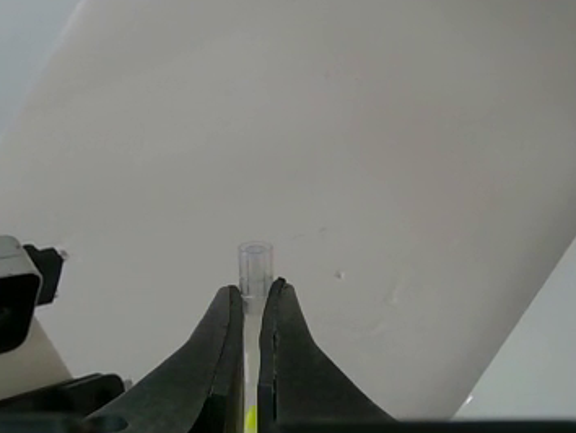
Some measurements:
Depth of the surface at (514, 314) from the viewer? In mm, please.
678 millimetres

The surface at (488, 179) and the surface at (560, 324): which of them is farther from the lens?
The surface at (488, 179)

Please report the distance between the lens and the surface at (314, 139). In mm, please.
666 millimetres

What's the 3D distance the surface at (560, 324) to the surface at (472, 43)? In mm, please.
292 millimetres

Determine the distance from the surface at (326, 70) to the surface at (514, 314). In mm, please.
323 millimetres

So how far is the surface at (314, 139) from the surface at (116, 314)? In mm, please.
280 millimetres

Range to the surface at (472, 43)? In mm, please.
657 millimetres

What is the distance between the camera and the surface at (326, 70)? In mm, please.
660 millimetres

